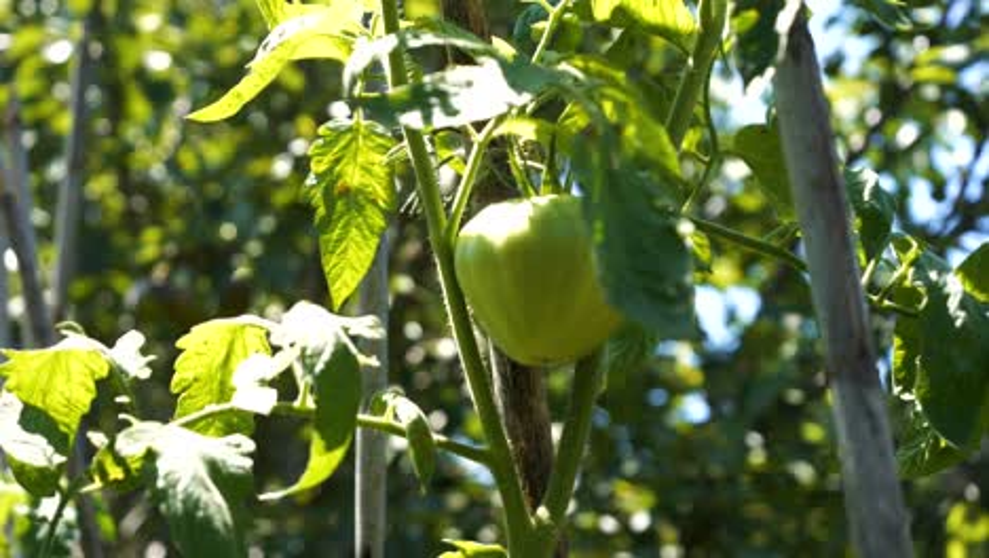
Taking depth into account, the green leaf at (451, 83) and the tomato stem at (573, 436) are 17.2 cm apart.
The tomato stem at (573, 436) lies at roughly 109.2 cm from the camera.
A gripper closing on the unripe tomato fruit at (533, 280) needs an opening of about 7.0 cm.
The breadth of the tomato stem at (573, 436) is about 1.0 cm.
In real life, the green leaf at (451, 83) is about 8.3 cm long.
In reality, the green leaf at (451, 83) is 3.7 cm wide.
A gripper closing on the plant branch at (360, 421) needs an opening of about 0.5 cm.
